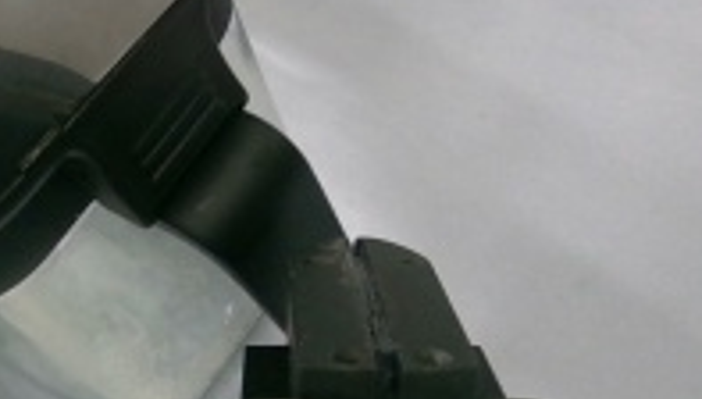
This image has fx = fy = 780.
Input: So how far away from us is the spot at pixel (304, 19) in this picture, in m? Number only.
Output: 0.220
Input: Give me the direct distance from the spot at pixel (365, 197) to the spot at pixel (361, 368). (in m) Number only.
Output: 0.107
Input: Not the pixel distance, the real one: how far is the spot at pixel (194, 382) from the spot at pixel (543, 176), in m? Number only.
Output: 0.089
